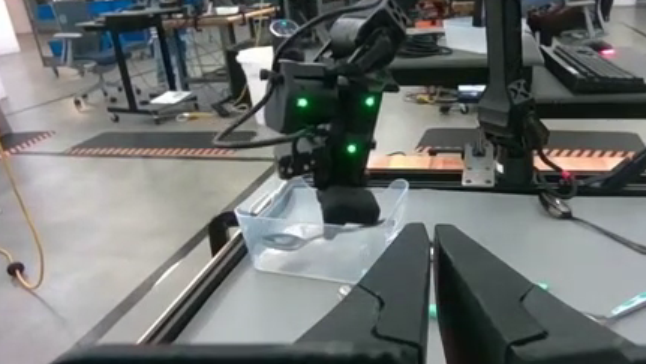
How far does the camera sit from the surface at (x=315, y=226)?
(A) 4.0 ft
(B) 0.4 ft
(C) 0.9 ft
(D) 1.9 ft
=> D
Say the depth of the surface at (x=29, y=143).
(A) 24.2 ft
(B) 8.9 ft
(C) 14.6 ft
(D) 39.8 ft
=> C
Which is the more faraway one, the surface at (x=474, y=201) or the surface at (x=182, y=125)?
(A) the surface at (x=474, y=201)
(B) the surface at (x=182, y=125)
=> B
